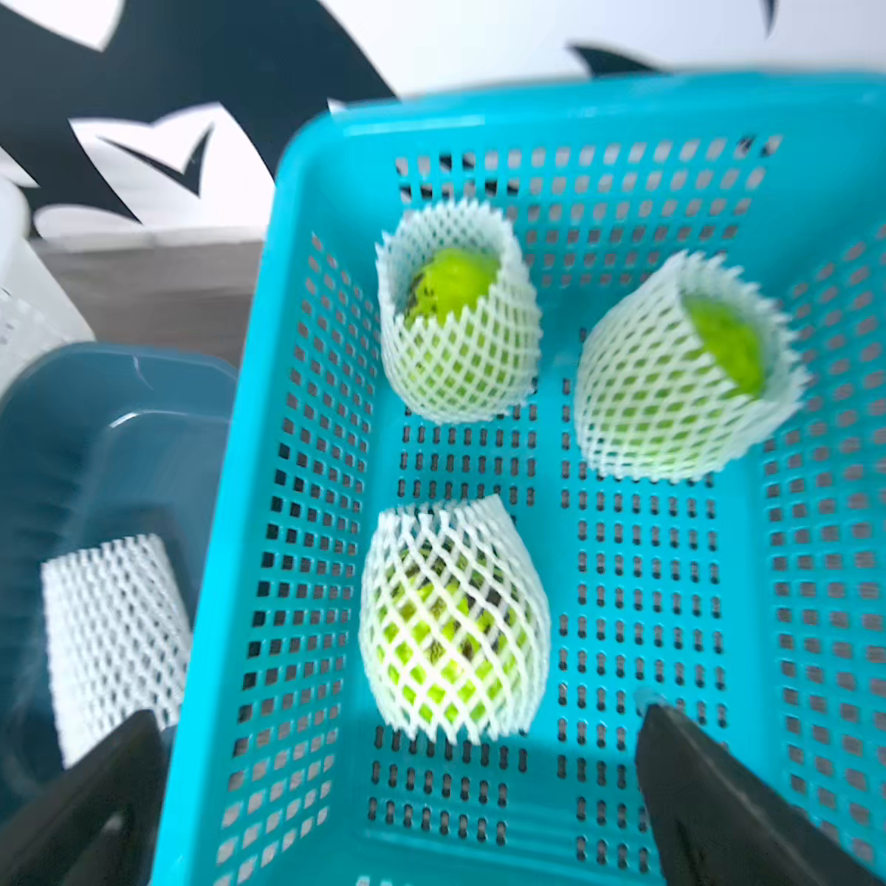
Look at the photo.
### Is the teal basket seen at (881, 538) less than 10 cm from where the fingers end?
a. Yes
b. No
b. No

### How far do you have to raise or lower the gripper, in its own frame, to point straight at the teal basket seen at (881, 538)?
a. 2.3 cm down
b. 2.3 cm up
a. 2.3 cm down

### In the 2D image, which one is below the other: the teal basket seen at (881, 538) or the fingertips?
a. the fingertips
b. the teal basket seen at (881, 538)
a. the fingertips

